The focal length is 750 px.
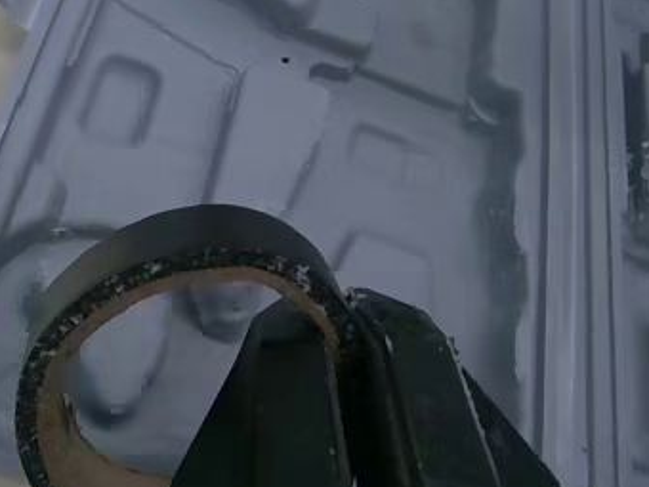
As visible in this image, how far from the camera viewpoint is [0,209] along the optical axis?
130mm

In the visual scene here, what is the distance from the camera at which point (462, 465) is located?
63 mm

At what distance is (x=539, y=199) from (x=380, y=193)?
40 millimetres

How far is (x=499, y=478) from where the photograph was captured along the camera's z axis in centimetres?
6.6

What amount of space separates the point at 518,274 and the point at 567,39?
0.231ft

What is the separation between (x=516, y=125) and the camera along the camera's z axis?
0.626 feet

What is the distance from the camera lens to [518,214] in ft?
0.588

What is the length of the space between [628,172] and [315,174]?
8.4cm

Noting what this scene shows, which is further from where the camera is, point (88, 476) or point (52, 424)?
point (88, 476)

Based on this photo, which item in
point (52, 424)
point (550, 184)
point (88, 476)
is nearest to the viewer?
point (52, 424)

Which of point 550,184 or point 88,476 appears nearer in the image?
point 88,476

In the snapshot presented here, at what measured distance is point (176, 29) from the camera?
16.6 cm

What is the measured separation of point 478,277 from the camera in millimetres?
172

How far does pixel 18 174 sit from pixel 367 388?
9.0cm

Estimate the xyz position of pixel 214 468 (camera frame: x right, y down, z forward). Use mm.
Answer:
(-10, 20, 65)

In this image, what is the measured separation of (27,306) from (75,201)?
0.023 meters

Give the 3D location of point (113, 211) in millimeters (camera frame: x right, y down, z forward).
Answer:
(-41, -6, 144)

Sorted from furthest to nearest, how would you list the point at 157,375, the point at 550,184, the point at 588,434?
the point at 550,184 > the point at 588,434 > the point at 157,375

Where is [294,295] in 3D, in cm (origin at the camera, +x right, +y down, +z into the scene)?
(-0.3, 0.5, 7.6)

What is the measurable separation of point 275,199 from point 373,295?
2.85 inches

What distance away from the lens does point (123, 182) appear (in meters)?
0.147

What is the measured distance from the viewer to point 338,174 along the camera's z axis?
0.169 m

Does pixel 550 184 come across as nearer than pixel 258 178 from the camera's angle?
No
